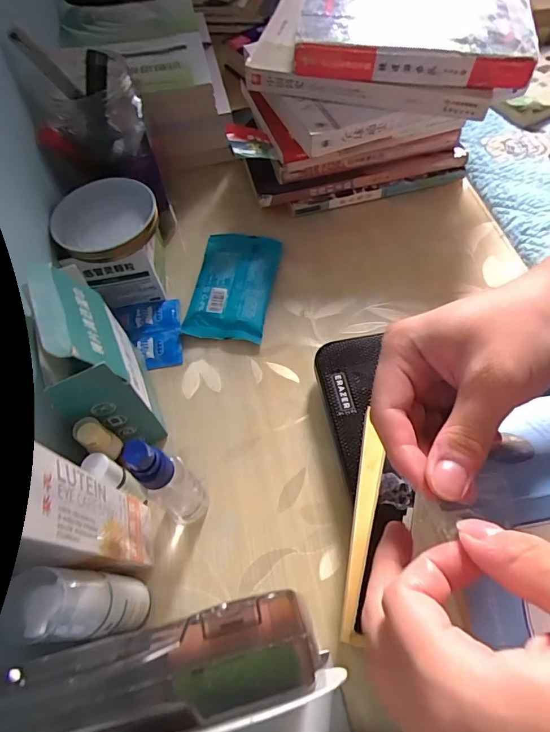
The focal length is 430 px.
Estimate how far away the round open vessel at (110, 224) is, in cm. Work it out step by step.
Edge pixels: (49, 219), (157, 219)
Real size ≈ 9.9 cm
Apparent size = 157 − 49 = 108 px
Distance from the camera = focal length × real size / apparent size = 430 × 9.9 / 108 = 39.4 cm
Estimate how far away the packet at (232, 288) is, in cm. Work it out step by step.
Edge pixels: (245, 234), (220, 340)
Real size ≈ 11.2 cm
Apparent size = √((245 − 220)² + (340 − 234)²) = 109 px
Distance from the camera = focal length × real size / apparent size = 430 × 11.2 / 109 = 44.2 cm
